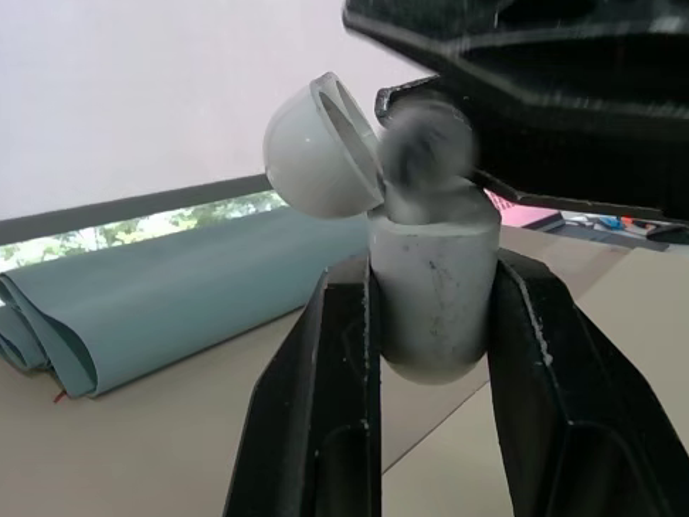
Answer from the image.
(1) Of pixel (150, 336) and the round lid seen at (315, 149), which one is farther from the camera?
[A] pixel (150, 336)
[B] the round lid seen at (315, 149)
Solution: A
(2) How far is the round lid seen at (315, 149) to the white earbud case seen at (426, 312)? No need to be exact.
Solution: 3 centimeters
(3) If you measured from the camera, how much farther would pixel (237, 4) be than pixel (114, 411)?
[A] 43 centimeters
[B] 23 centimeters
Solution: A
